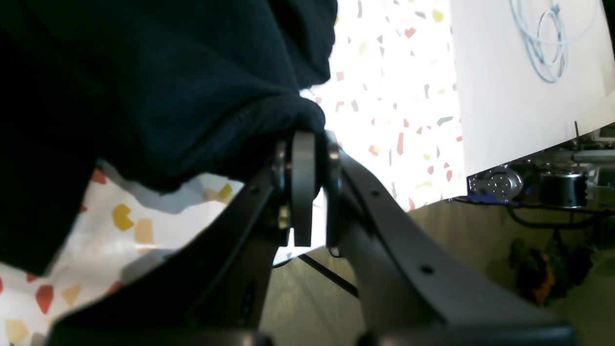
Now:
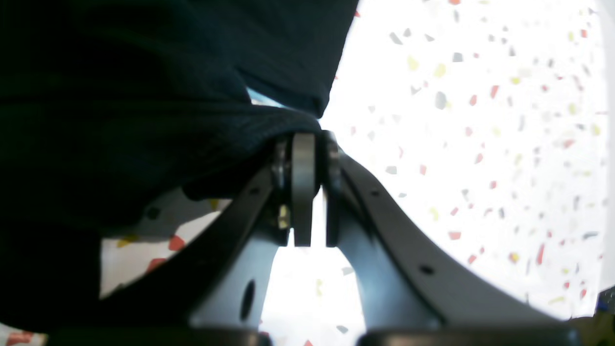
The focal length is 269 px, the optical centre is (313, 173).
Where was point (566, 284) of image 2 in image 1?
[432, 171]
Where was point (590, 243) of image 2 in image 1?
[448, 130]
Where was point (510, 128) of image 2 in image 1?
[349, 11]
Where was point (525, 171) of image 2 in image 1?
[373, 60]
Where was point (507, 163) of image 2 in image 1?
[352, 51]
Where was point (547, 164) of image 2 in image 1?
[395, 53]
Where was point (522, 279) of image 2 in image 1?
[388, 171]
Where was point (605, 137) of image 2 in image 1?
[450, 26]
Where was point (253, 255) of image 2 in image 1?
on the gripper
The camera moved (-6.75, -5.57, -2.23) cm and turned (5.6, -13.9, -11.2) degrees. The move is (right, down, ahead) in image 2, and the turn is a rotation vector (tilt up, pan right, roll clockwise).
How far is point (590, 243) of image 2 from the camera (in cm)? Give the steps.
Same point in image 1: (448, 130)
Lens distortion: small
Without the rotation = (448, 130) rotated by (-5.6, 13.9, 11.2) degrees = (546, 190)
Shift in y = 190 - 243 = -53 px
Pixels from centre = 190 - 173 = 17 px
Depth = (focal length * move down - pixels from centre * move ahead) / shift = (269 * (-5.57) - 17 * (-2.23)) / (-53) = (-1498.33 - (-37.91)) / (-53) = -1460.42 / (-53) = 27.6 cm
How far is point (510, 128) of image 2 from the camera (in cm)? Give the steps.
Same point in image 1: (349, 11)
Lens distortion: small
Without the rotation = (349, 11) rotated by (-5.6, 13.9, 11.2) degrees = (445, 51)
Shift in y = 51 - 128 = -77 px
Pixels from centre = 51 - 173 = -122 px
Depth = (focal length * move down - pixels from centre * move ahead) / shift = (269 * (-5.57) - (-122) * (-2.23)) / (-77) = (-1498.33 - 272.06) / (-77) = -1770.39 / (-77) = 23.0 cm
